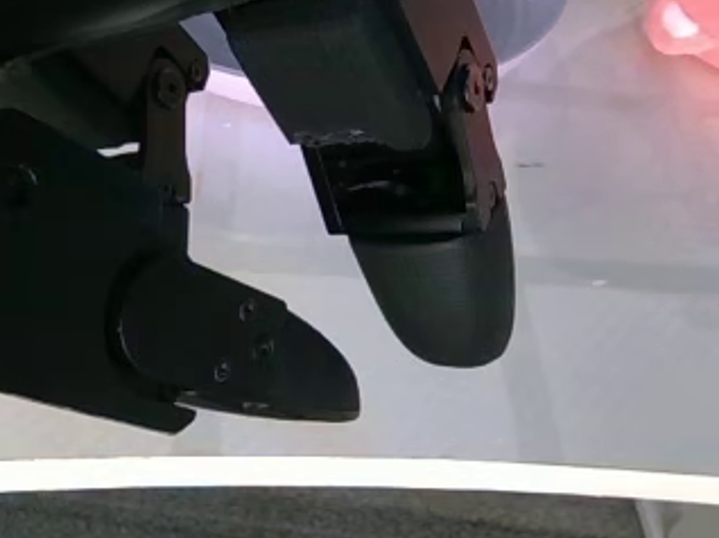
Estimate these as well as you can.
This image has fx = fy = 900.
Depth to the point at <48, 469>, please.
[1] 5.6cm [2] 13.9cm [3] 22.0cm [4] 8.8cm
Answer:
[3] 22.0cm
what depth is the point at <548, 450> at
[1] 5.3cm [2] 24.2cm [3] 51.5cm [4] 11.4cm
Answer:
[2] 24.2cm
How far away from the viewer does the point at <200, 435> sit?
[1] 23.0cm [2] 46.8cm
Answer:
[1] 23.0cm
